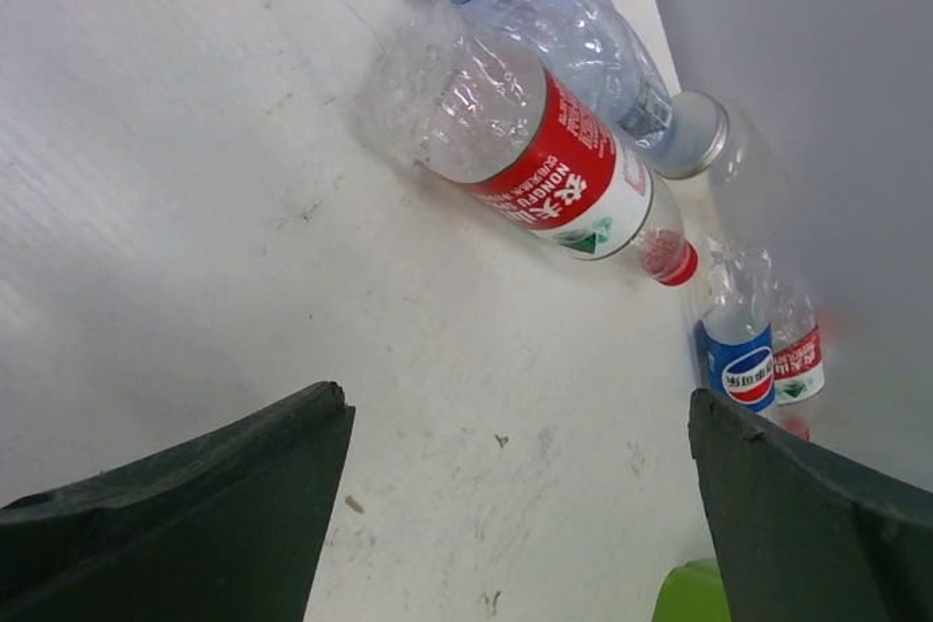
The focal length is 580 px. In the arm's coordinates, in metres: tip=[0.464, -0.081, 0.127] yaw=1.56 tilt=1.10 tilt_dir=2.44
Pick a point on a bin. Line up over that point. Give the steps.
Bin: at (686, 603)
Spot straight below the gripper: (289, 348)
Gap right in the picture ~ 0.321 m
Gap up in the picture ~ -0.255 m
Picture right, in the arm's axes = (cos(yaw), sin(yaw)) = (cos(1.56), sin(1.56)) = (0.011, 1.000)
Picture up, in the arm's axes = (-sin(yaw), cos(yaw)) = (-1.000, 0.011)
Move = gap right * picture right + gap up * picture up = 0.321 * (0.011, 1.000) + (-0.255) * (-1.000, 0.011) = (0.259, 0.318) m
New position = tip + move = (0.464, -0.081) + (0.259, 0.318) = (0.723, 0.237) m
Distance to move = sqrt(0.259**2 + 0.318**2) = 0.410 m
Lined up before the move (within 0.02 m)? 0.410 >= 0.02, so no
